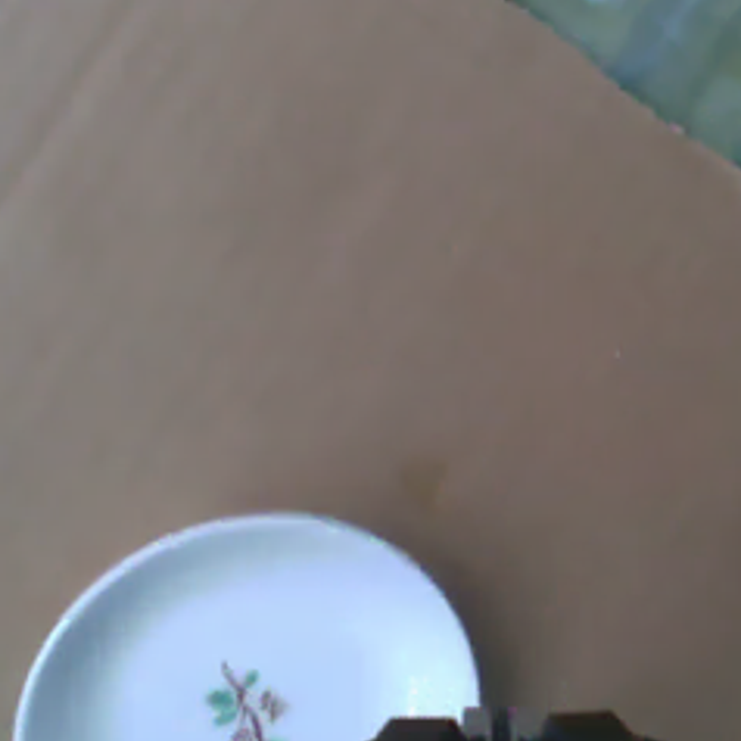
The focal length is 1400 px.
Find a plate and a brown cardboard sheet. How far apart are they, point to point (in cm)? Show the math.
Plate: at (266, 636), depth ≈ 31.9 cm
Brown cardboard sheet: at (38, 126), depth ≈ 29.1 cm
Gap across the image ≈ 11.9 cm
Depth gap = 31.9 - 29.1 = 2.8 cm
Distance = √(gap across the image² + depth gap²) = √(11.9² + 2.8²) = 12.2 cm
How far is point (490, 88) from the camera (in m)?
0.319
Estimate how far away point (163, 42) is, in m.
0.295
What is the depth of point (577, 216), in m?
0.330
